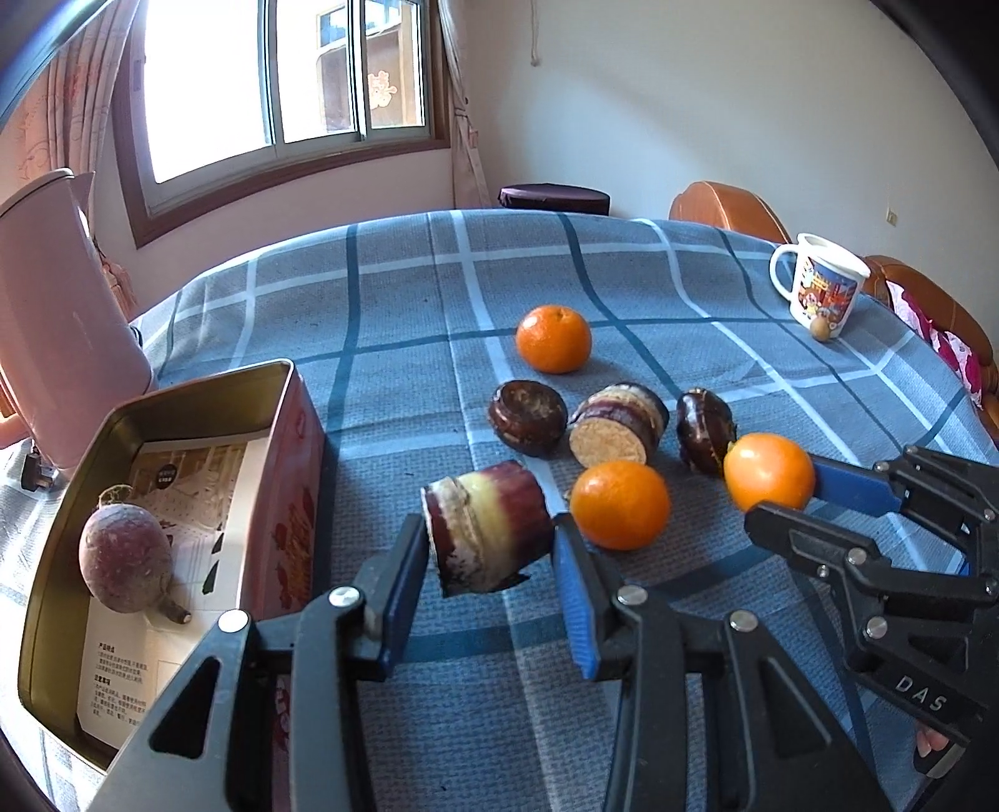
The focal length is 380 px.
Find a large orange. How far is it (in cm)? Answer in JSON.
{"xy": [553, 333], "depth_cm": 22.2}
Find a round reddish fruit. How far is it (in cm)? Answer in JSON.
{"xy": [765, 466], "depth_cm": 11.1}
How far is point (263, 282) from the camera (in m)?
0.299
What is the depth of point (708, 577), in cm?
13.3
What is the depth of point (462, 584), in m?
0.102
